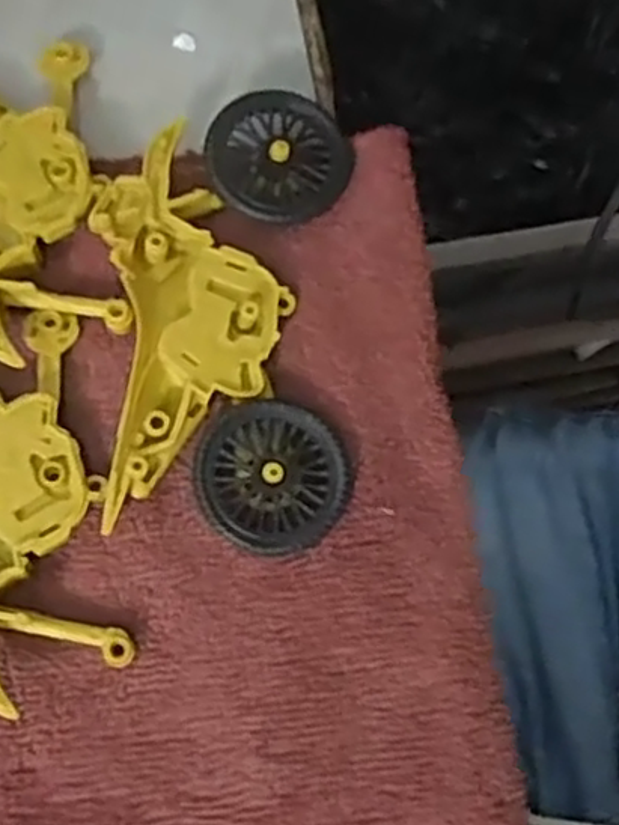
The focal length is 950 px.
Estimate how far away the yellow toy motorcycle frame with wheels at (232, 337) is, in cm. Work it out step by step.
Edges: (273, 91), (101, 533)
True size: about 12.3 cm
Apparent size = sqrt((273 - 101)^2 + (533 - 91)^2) = 474 px
Distance from the camera = focal length * true size / apparent size = 950 * 12.3 / 474 = 24.7 cm
